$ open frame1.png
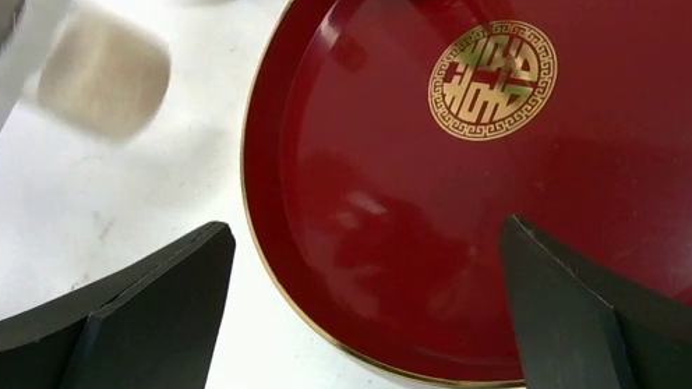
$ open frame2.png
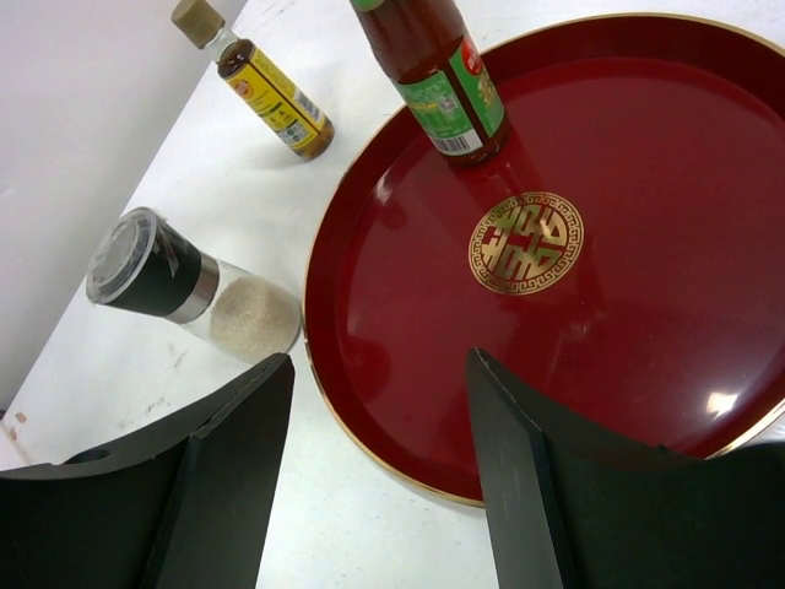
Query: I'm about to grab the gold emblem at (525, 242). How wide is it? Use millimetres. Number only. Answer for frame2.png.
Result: 69
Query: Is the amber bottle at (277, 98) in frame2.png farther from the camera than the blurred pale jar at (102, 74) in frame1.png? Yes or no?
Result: Yes.
